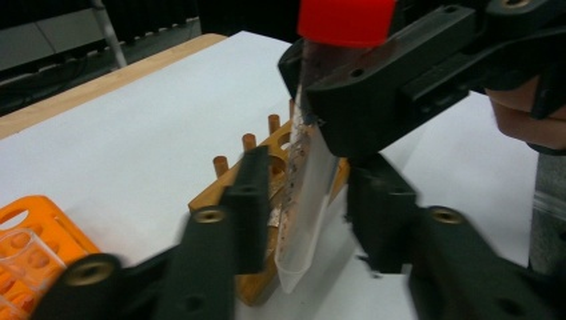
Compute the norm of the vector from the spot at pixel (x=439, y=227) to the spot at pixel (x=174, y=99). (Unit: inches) It comes to 15.2 inches.
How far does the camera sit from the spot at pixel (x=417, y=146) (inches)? Its depth is about 12.6 inches.
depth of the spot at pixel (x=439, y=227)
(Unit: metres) Around 0.067 metres.
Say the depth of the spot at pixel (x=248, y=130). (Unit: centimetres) Approximately 34.2 centimetres.
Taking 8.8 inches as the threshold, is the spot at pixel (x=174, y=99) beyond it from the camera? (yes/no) yes
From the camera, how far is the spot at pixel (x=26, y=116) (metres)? Around 0.397 metres.
